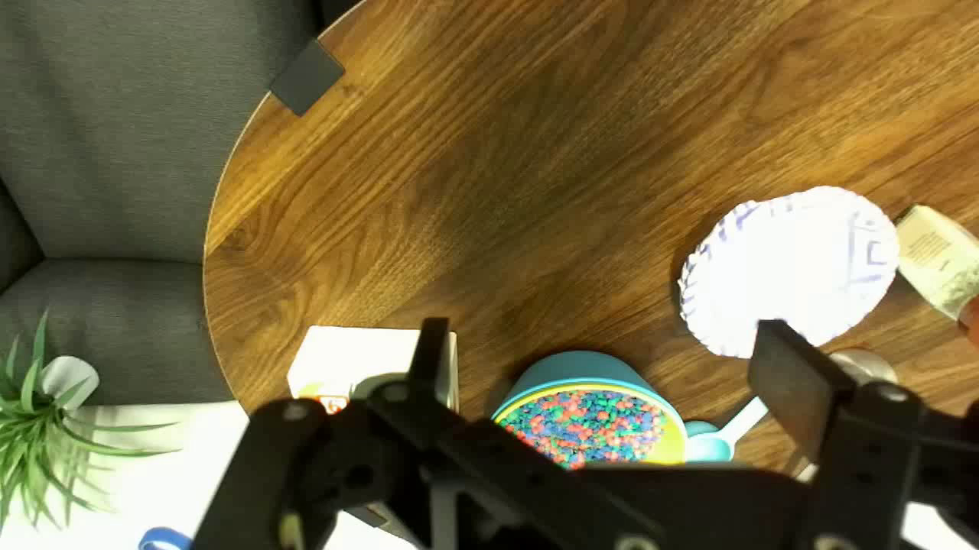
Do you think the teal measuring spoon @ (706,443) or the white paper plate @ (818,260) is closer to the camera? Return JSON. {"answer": "white paper plate"}
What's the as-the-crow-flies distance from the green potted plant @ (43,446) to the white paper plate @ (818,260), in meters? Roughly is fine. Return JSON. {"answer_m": 1.43}
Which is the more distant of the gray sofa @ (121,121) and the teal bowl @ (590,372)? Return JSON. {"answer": "gray sofa"}
